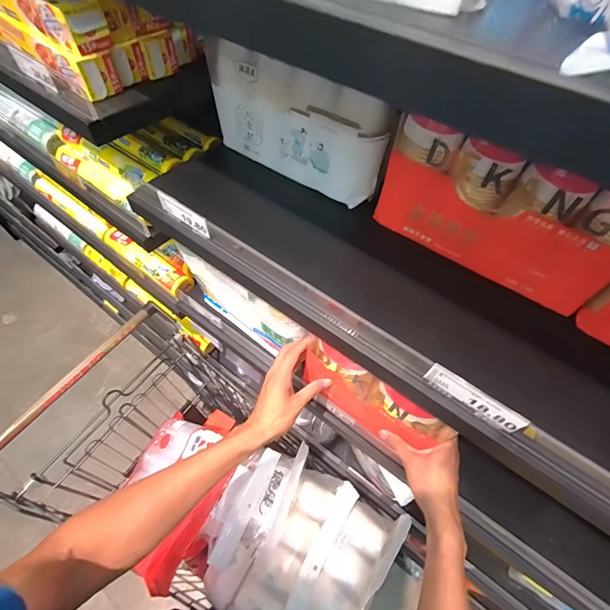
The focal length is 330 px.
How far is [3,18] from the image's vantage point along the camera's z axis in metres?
0.466

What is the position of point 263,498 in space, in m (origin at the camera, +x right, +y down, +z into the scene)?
(-0.083, 0.392, 0.685)

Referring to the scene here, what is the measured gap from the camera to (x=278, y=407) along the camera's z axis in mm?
485

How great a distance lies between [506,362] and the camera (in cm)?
54.3

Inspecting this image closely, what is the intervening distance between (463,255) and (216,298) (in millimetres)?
451

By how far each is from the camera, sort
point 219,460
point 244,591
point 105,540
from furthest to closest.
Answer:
point 244,591 > point 219,460 > point 105,540

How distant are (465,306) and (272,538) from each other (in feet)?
1.793

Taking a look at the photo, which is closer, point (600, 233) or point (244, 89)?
point (600, 233)

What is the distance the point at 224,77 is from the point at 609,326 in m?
0.588

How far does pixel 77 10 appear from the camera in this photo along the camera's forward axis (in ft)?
1.232

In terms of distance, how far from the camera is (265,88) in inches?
17.69

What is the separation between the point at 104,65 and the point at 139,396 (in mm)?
647

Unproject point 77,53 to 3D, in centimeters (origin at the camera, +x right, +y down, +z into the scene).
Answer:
(-27.1, -30.0, 39.7)

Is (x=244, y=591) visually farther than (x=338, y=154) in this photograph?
Yes

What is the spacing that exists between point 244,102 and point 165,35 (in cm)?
13.0

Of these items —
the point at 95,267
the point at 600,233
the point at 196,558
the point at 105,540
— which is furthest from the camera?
the point at 95,267

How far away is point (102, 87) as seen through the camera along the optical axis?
0.430 m

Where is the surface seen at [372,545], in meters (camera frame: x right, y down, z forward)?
(0.133, 0.471, 0.660)

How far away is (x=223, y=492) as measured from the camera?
0.692 meters

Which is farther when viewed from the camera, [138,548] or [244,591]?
[244,591]

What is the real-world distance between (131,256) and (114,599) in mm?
626

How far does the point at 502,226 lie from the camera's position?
371 millimetres

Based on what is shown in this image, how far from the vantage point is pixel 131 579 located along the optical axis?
56.5cm
